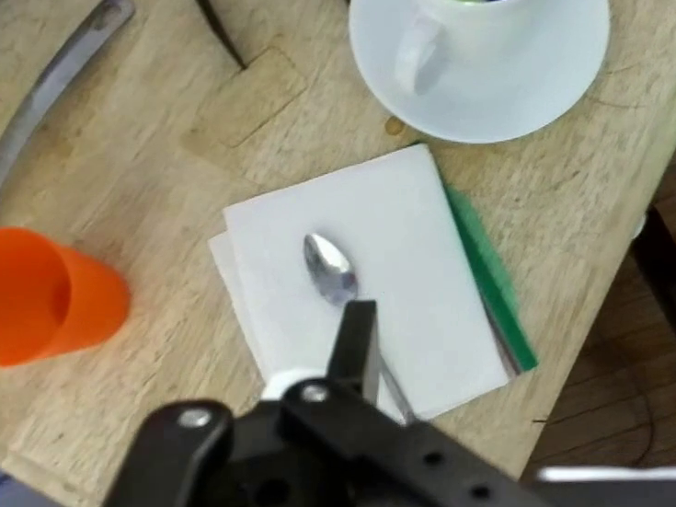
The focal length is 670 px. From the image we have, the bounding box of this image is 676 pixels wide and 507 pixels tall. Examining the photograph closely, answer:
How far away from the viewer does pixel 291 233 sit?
0.459 m

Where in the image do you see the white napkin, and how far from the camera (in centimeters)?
[411, 202], 44.5 centimeters

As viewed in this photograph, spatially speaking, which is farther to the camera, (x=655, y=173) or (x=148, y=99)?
(x=148, y=99)

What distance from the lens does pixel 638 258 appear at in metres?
1.105

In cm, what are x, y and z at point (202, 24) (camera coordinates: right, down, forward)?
(-9.4, -16.3, 49.7)

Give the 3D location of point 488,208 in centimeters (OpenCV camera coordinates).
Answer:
(10.2, -3.0, 44.6)

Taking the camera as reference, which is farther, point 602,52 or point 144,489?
point 602,52

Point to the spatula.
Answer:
[15,137]

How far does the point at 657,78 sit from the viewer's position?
42.9 centimetres

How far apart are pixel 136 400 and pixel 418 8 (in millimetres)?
309

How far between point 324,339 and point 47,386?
0.622 ft

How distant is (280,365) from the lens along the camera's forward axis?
1.466ft

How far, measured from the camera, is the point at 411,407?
42.6 cm

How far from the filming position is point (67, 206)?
1.634 ft

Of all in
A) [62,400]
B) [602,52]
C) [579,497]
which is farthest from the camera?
[62,400]

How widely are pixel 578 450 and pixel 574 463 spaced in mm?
26

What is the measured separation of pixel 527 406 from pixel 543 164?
0.161 metres

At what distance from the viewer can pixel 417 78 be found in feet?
1.393

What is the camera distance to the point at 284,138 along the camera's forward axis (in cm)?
47.5

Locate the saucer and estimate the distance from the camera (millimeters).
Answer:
(561, 84), 424 millimeters

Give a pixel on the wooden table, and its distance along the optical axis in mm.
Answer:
(144, 158), 493 mm
